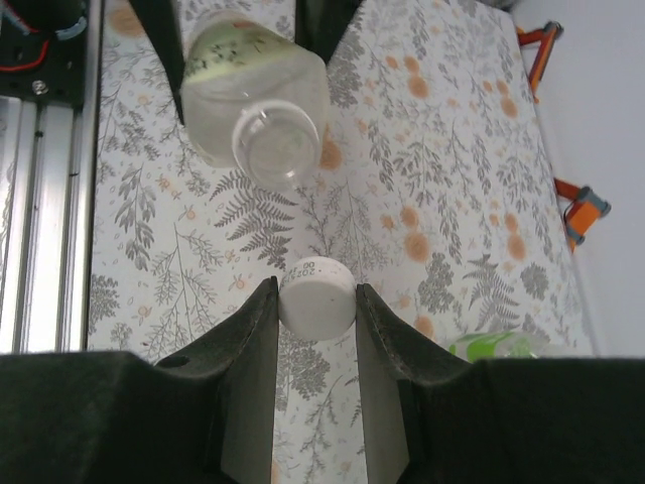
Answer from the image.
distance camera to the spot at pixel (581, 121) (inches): 28
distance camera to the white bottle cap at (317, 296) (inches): 5
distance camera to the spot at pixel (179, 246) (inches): 16
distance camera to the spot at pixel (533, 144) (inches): 28
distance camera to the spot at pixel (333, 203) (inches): 19
